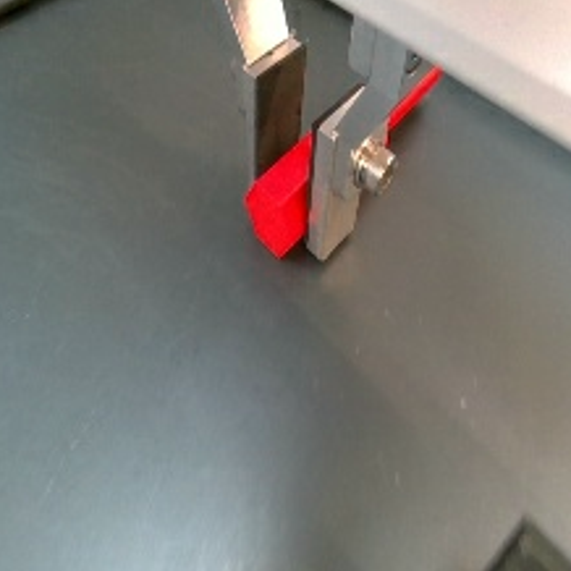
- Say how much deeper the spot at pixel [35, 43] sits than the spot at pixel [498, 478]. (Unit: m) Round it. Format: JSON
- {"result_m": 0.09}
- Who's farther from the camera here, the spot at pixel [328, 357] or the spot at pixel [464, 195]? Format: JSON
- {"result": "spot at pixel [464, 195]"}
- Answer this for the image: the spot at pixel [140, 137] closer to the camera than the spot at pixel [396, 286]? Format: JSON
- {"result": false}
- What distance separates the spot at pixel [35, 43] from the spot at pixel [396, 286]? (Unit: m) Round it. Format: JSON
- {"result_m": 0.20}
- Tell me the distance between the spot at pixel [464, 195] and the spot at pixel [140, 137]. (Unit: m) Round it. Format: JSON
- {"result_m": 0.14}
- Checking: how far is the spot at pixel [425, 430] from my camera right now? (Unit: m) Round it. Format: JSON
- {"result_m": 0.12}
